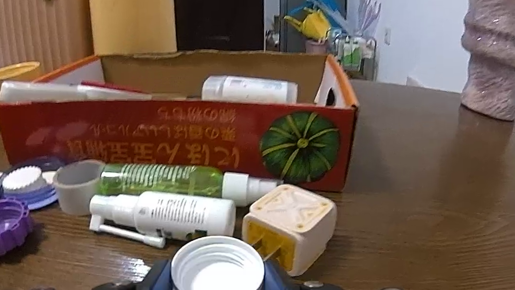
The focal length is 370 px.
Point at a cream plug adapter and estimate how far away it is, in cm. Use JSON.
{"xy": [291, 228], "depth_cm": 18.8}
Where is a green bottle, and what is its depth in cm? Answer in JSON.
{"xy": [168, 181], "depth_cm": 24.4}
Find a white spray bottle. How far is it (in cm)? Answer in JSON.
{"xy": [168, 213], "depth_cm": 21.8}
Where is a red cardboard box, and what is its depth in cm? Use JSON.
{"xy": [178, 142], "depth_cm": 28.0}
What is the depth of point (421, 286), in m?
0.184
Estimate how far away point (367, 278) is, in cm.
19.4
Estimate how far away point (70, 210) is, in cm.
25.7
